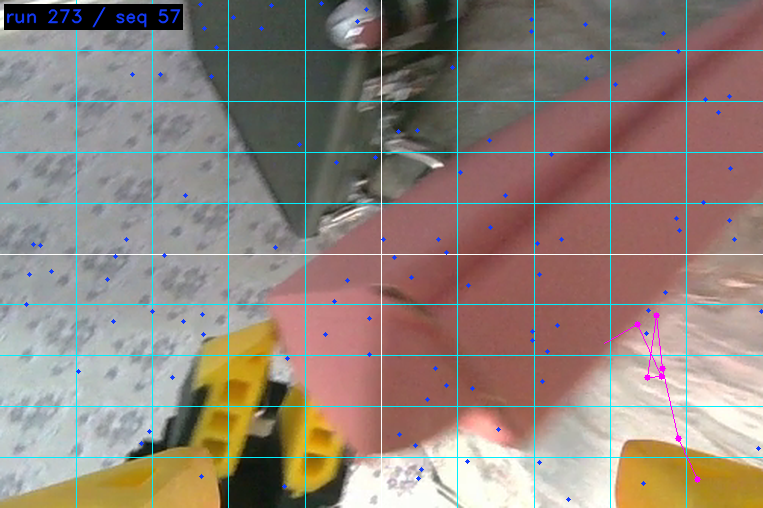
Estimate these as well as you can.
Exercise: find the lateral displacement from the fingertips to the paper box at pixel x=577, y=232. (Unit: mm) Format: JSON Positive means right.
{"right_mm": 27}

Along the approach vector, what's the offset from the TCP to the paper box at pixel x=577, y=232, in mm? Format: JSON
{"result_mm": 22}

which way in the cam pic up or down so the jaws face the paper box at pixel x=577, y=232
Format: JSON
{"result": "up"}

